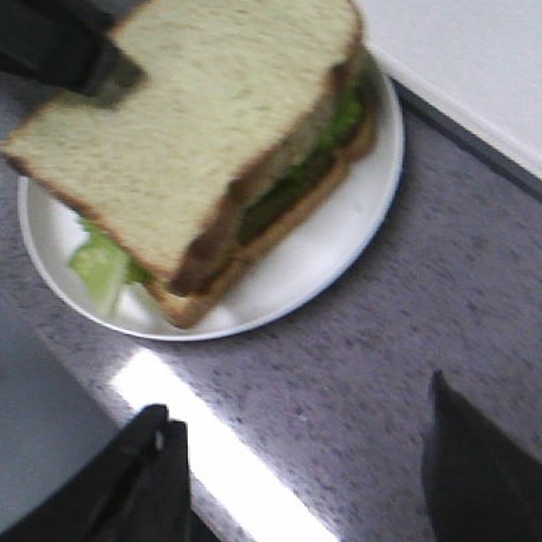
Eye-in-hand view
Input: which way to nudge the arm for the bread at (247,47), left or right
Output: Left
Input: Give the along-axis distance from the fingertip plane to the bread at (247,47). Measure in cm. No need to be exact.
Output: 19 cm
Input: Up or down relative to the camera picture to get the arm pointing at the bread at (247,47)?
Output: Up
